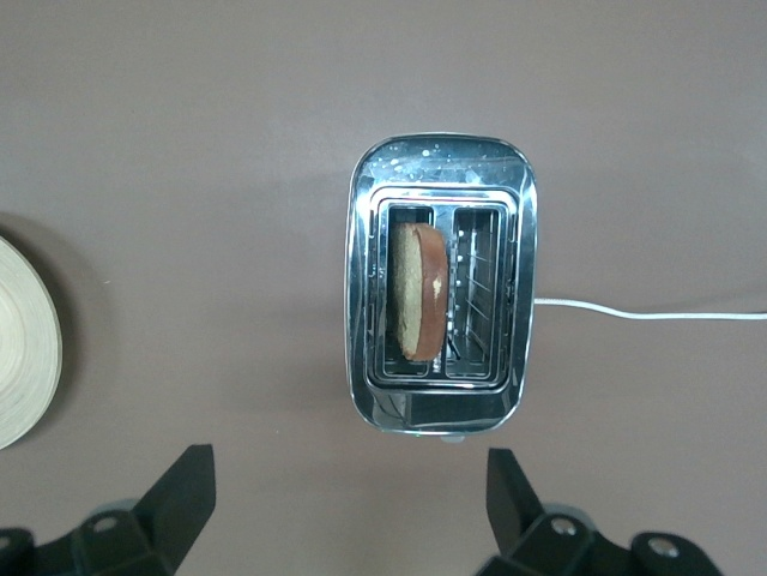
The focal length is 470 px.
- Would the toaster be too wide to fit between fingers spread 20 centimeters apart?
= no
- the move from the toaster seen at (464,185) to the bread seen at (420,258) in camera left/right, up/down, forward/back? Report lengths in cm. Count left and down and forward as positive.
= (3.7, 5.9, -3.0)
